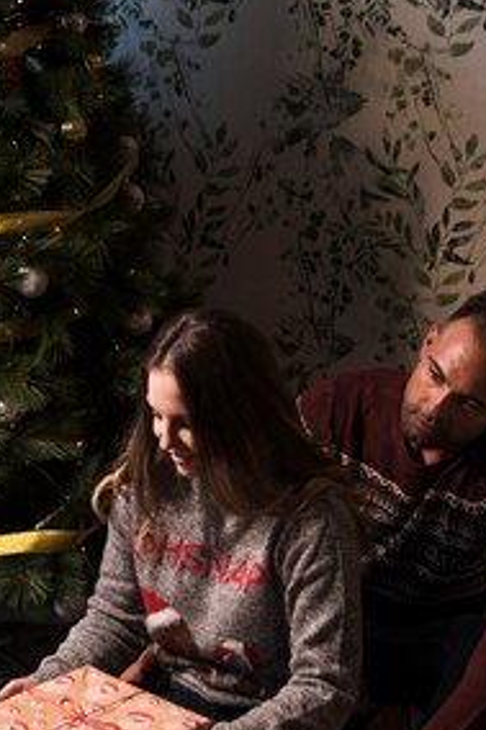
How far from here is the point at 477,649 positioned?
226cm

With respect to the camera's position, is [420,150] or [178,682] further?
[420,150]

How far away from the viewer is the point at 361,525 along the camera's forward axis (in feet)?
7.17

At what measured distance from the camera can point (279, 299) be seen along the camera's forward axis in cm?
340

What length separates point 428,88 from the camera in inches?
125

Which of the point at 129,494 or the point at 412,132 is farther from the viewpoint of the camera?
the point at 412,132

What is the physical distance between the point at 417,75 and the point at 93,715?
161cm

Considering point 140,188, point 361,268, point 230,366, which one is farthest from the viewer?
point 361,268

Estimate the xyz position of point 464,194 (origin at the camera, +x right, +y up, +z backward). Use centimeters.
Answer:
(42, 33, -321)

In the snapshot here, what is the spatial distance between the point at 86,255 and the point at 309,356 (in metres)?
0.92

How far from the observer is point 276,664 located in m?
2.14

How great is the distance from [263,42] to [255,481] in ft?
4.73

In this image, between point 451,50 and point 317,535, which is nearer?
point 317,535

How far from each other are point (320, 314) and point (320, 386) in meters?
0.87

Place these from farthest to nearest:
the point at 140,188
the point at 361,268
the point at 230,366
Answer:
the point at 361,268 → the point at 140,188 → the point at 230,366

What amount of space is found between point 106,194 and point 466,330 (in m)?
0.70

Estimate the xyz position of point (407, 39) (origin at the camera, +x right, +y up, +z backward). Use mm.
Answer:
(314, 622, -3177)

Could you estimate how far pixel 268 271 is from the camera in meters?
3.40

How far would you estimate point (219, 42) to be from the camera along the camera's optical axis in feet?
10.9

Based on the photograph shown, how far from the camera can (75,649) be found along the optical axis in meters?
2.22

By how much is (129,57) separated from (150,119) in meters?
0.13

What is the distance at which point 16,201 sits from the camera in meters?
2.55

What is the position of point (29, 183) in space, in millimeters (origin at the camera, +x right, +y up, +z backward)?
(-329, 279, -2538)
